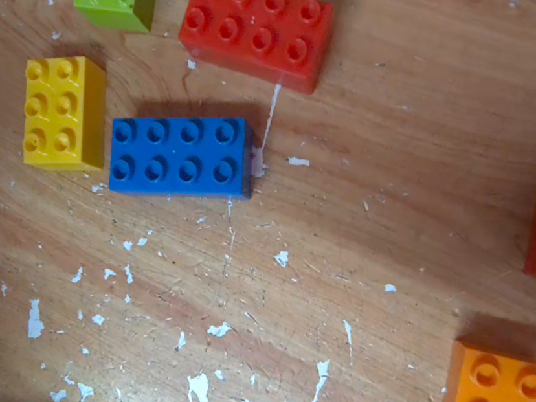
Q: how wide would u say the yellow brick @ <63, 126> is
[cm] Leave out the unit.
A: 3.9
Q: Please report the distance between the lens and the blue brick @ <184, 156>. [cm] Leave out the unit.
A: 19.7
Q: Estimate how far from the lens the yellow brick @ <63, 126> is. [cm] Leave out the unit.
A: 21.3
